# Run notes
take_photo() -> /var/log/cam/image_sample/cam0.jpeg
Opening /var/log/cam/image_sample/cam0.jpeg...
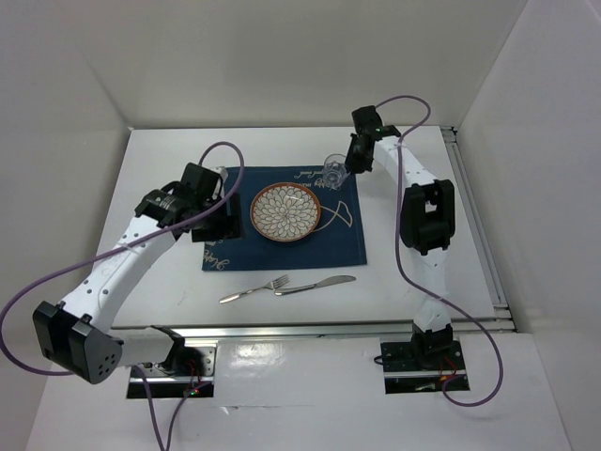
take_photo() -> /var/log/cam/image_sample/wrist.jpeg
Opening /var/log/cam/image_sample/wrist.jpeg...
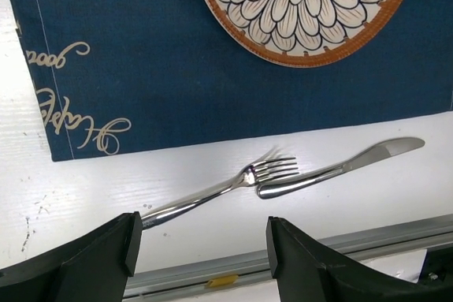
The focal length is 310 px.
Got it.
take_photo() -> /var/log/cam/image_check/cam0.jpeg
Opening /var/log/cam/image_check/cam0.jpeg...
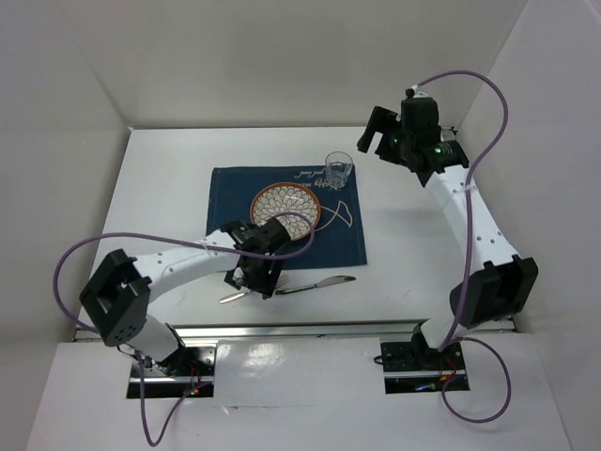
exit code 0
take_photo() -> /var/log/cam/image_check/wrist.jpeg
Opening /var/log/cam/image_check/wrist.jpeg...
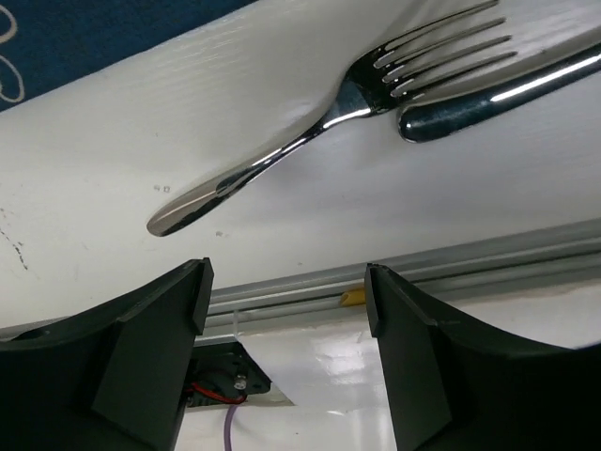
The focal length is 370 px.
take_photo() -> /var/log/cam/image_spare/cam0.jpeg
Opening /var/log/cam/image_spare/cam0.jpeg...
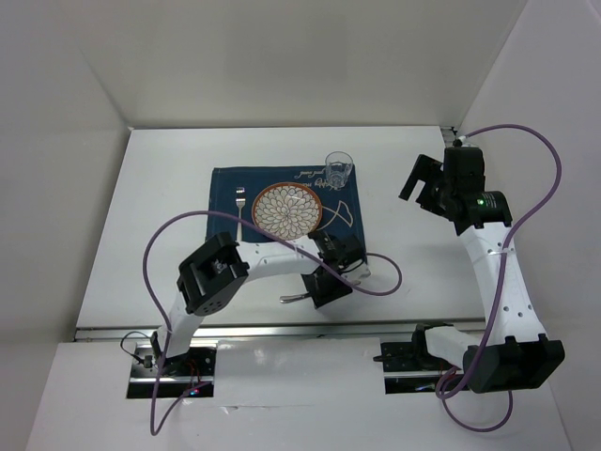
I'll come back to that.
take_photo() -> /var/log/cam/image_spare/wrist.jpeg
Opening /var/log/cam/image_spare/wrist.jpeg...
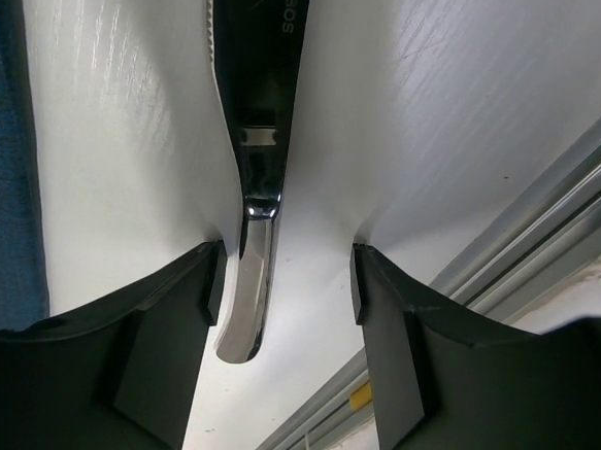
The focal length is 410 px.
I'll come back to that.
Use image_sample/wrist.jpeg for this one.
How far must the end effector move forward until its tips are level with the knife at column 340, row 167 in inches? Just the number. 6.8
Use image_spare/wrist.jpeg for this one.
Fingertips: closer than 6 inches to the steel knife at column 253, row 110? yep
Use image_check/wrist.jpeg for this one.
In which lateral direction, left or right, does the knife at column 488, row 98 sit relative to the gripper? right
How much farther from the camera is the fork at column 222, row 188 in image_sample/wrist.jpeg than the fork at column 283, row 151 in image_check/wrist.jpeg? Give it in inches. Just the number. 6.7
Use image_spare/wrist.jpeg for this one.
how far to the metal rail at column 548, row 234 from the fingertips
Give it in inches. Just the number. 4.0
